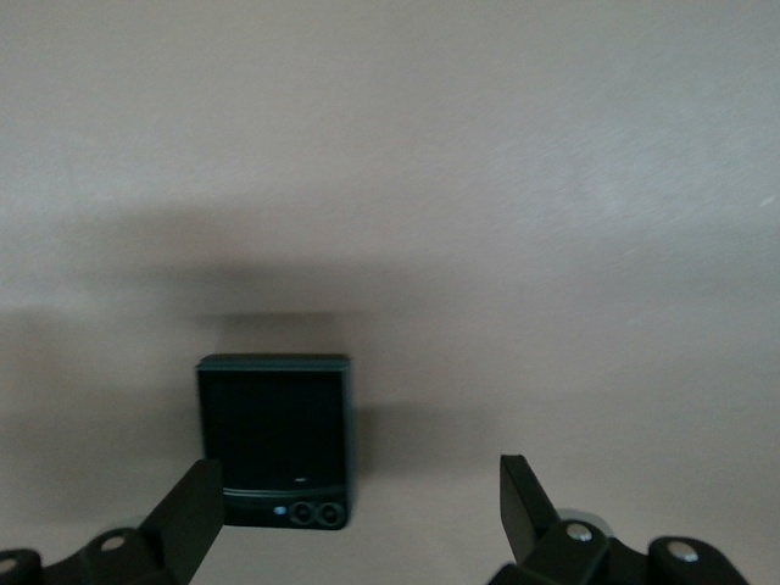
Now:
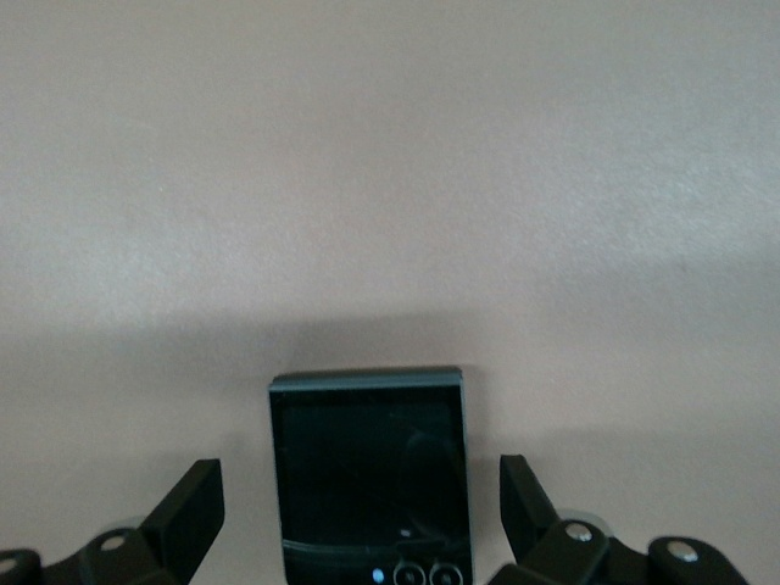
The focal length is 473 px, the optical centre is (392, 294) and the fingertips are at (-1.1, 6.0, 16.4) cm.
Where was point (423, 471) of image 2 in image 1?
[315, 434]
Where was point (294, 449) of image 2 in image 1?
[216, 414]
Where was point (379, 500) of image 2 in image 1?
[281, 455]
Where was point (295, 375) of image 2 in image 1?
[219, 357]
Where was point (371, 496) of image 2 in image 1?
[275, 452]
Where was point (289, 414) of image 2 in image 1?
[213, 388]
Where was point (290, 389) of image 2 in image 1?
[214, 369]
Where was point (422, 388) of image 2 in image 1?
[316, 371]
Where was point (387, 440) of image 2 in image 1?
[290, 409]
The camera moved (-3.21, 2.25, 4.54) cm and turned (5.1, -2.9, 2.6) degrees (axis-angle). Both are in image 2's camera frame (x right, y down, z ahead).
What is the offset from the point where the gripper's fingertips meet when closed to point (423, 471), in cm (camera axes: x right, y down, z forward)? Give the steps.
Same point in image 1: (315, 434)
Lens distortion: small
Without the rotation = (315, 434) rotated by (-5.1, 2.9, -2.6) degrees = (345, 483)
Shift in x = 345 − 423 = -78 px
Pixels from centre = 345 − 392 = -47 px
Depth = (focal length × move right − pixels from centre × move ahead) ÷ shift = (473 × (-3.21) − (-47) × 4.54) ÷ (-78) = (-1518.33 − (-213.38)) ÷ (-78) = -1304.95 ÷ (-78) = 16.7 cm
Right of the camera = (x − centre x) × depth ÷ focal length = (423 − 392) × 16.7 ÷ 473 = 1.1 cm
Down from the camera = (y − centre y) × depth ÷ focal length = (471 − 294) × 16.7 ÷ 473 = 6.2 cm
From the fingertips = (right, down, depth) − fingertips = (1.1, 6.2, 16.7) − (-1.1, 6.0, 16.4) = (2.2, 0.2, 0.3) cm
Would closing now pinch that exact spot? maybe
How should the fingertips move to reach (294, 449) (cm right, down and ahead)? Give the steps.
Same point in image 1: (216, 414)
Lens distortion: small
Without the rotation = (216, 414) rotated by (-5.1, 2.9, -2.6) degrees = (245, 465)
Shift in x = 245 − 294 = -49 px
Pixels from centre = 245 − 392 = -147 px
Depth = (focal length × move right − pixels from centre × move ahead) ÷ shift = (473 × (-3.21) − (-147) × 4.54) ÷ (-49) = (-1518.33 − (-667.38)) ÷ (-49) = -850.95 ÷ (-49) = 17.4 cm
Right of the camera = (x − centre x) × depth ÷ focal length = (294 − 392) × 17.4 ÷ 473 = -3.6 cm
Down from the camera = (y − centre y) × depth ÷ focal length = (449 − 294) × 17.4 ÷ 473 = 5.7 cm
From the fingertips = (right, down, depth) − fingertips = (-3.6, 5.7, 17.4) − (-1.1, 6.0, 16.4) = (-2.5, -0.3, 1.0) cm
Would closing now pinch that exact spot? maybe
